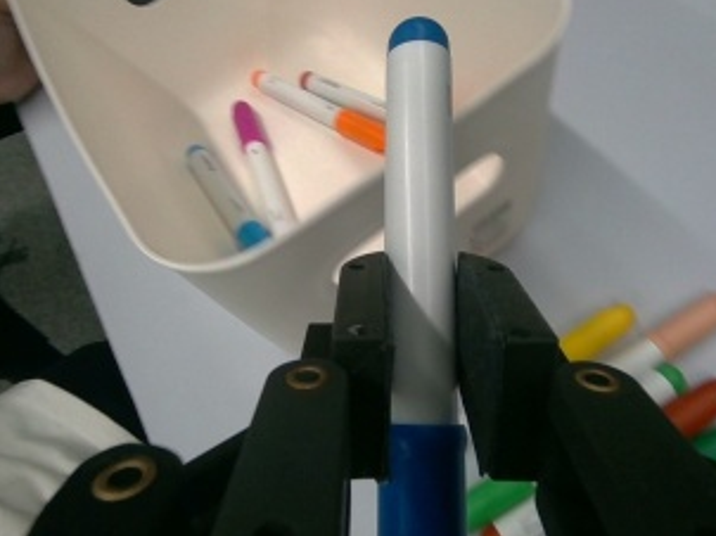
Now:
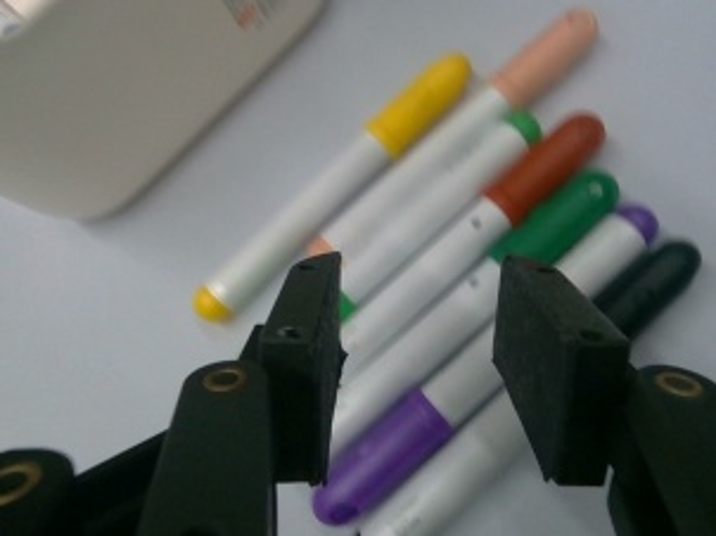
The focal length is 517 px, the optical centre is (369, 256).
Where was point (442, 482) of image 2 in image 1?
out of view
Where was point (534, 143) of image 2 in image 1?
[681, 393]
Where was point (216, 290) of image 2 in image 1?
hidden
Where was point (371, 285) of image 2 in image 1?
hidden
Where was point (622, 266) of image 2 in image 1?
out of view
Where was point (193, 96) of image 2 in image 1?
hidden
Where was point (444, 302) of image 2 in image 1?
hidden
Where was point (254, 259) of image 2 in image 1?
hidden
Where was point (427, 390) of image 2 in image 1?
out of view
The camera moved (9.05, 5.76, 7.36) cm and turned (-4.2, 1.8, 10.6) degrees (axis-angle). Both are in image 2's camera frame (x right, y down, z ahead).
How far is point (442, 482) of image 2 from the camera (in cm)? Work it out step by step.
In image 1: out of view, so can't triangulate
Depth by eye ≈ 14.7 cm
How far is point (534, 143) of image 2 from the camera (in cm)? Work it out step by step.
In image 1: (681, 393)
Lens distortion: small
Without the rotation = (681, 393) rotated by (4.2, -1.8, -10.6) degrees = (671, 295)
Disparity in y = 295 - 143 = 152 px
Pixels from centre = 295 - 256 = 39 px
Depth = (focal length · move down - pixels from centre · move ahead) / disparity = (517 · 5.76 - 39 · 7.36) / 152 = (2977.92 - 287.04) / 152 = 2690.88 / 152 = 17.7 cm
